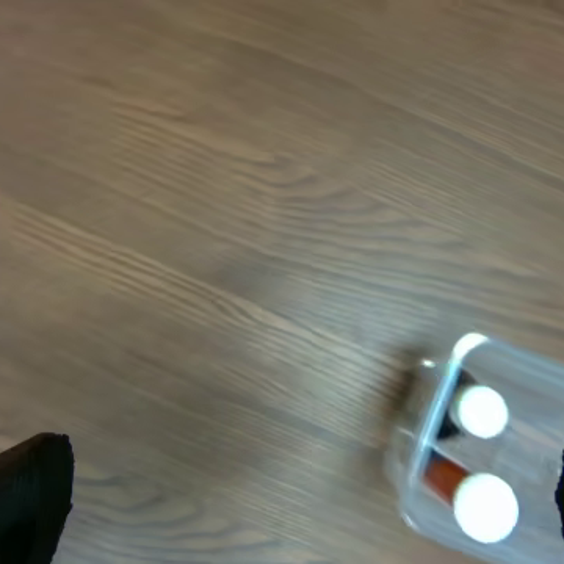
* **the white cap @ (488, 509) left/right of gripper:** Right.
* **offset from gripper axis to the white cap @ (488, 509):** Right: 0.095 m / down: 0.160 m.
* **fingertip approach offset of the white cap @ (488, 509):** 0.123 m.
